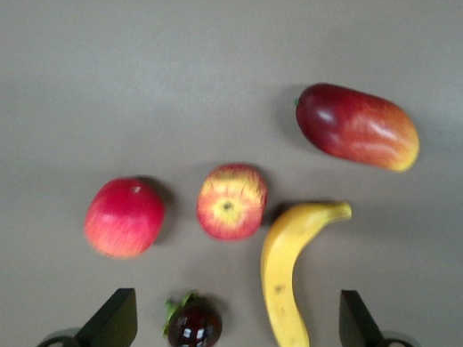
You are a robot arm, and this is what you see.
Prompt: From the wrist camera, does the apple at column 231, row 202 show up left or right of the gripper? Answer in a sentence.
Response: Pretty sure it's left.

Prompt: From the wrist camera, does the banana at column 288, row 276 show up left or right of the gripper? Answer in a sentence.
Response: Pretty sure it's right.

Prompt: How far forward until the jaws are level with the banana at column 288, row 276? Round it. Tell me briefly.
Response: Roughly 19 cm ahead of the tips.

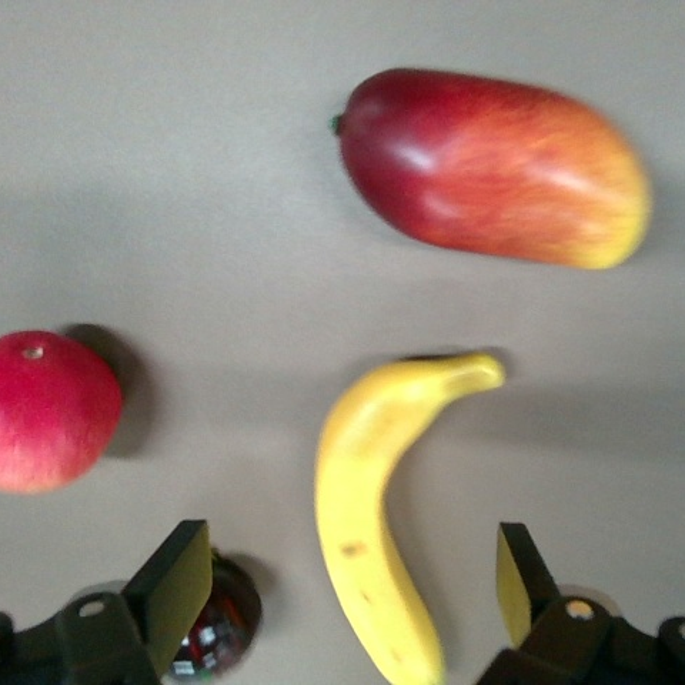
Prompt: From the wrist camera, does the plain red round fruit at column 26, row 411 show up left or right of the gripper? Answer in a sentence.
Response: Pretty sure it's left.

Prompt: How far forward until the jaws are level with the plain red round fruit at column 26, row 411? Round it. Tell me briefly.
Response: Roughly 9 cm ahead of the tips.

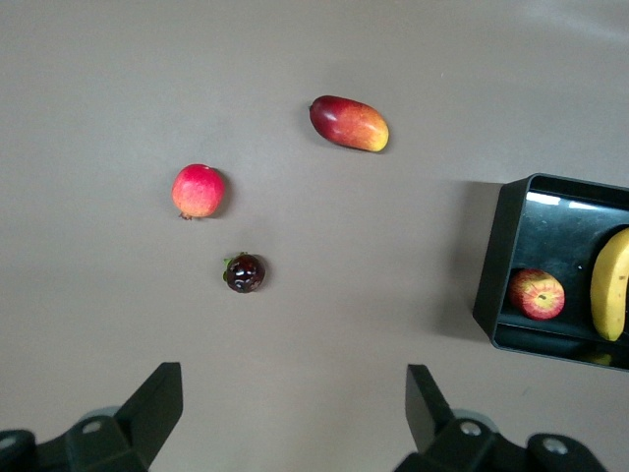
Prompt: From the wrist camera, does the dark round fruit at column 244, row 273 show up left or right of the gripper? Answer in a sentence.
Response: Pretty sure it's left.

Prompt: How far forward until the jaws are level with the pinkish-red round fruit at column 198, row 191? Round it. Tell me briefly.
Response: Roughly 39 cm ahead of the tips.

